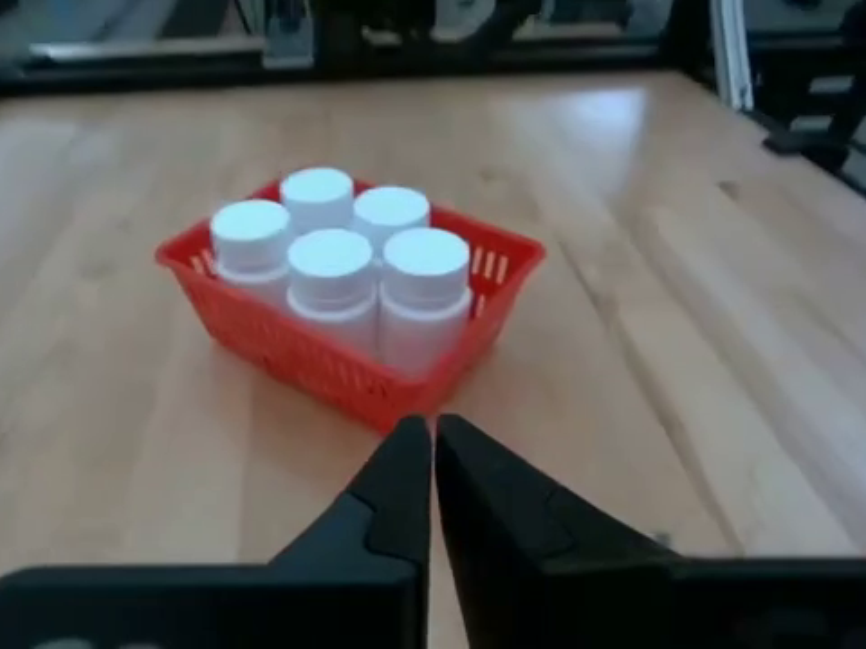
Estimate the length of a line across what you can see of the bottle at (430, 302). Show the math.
Real size ≈ 3.7 cm
Edges: (381, 302), (469, 302)
Size in pixels = 469 - 381 = 88 px
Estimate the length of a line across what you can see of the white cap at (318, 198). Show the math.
Real size ≈ 3.2 cm
Edges: (284, 204), (352, 193)
Size in pixels = √((352 - 284)² + (204 - 193)²) = 69 px
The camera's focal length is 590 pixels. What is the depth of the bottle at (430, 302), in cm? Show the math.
Distance from the camera = focal length · real size / size in pixels = 590 · 3.7 / 88 = 24.8 cm
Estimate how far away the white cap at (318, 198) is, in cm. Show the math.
Distance from the camera = focal length · real size / size in pixels = 590 · 3.2 / 69 = 27.4 cm
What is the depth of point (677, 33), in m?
0.59
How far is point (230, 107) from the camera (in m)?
0.55
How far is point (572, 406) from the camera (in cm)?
27.4
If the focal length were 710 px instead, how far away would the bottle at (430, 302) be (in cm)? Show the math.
Distance from the camera = focal length · real size / size in pixels = 710 · 3.7 / 88 = 29.9 cm
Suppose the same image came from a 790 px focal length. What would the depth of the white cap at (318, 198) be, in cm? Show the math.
Distance from the camera = focal length · real size / size in pixels = 790 · 3.2 / 69 = 36.6 cm
